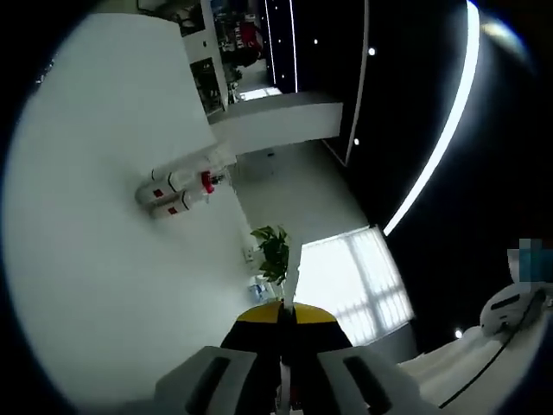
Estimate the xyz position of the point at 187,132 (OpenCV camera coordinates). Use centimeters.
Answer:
(-34.4, -30.7, 53.0)

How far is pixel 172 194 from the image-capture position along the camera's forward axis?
0.901 feet

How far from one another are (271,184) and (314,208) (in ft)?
2.876

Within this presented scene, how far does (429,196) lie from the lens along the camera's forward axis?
1.780m

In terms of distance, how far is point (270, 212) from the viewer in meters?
2.960

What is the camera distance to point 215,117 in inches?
91.01

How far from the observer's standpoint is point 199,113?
696 millimetres

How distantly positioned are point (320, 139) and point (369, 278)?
10.256 ft

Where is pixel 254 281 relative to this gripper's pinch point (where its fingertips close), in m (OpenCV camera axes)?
(-0.206, 0.378, 1.073)

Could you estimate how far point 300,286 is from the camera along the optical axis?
7.955ft

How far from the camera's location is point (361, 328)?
6.764 ft

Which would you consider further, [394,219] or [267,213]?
[267,213]

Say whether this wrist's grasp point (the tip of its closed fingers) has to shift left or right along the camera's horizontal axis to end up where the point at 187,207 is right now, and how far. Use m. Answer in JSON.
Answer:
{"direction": "left", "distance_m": 0.166}

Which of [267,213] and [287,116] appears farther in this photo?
[267,213]

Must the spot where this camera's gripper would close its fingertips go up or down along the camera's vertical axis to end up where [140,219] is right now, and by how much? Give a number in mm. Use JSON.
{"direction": "up", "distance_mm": 50}

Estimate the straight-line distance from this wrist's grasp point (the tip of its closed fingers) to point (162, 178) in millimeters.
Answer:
249

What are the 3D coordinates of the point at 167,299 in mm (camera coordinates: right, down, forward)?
(-210, 143, 253)

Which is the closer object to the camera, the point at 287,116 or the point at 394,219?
the point at 394,219

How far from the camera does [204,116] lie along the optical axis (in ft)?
2.596

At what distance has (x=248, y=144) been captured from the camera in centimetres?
269.5

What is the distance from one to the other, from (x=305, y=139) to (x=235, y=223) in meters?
2.314

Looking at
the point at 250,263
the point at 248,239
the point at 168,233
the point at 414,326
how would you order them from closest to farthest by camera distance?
the point at 168,233 → the point at 250,263 → the point at 248,239 → the point at 414,326

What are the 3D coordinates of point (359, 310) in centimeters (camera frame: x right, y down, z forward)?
(105.0, 129.4, 219.8)

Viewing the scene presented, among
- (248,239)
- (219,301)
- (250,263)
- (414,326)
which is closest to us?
(219,301)

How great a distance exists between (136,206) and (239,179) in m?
3.200

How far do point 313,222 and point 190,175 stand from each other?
2.687 meters

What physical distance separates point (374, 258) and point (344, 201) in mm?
1093
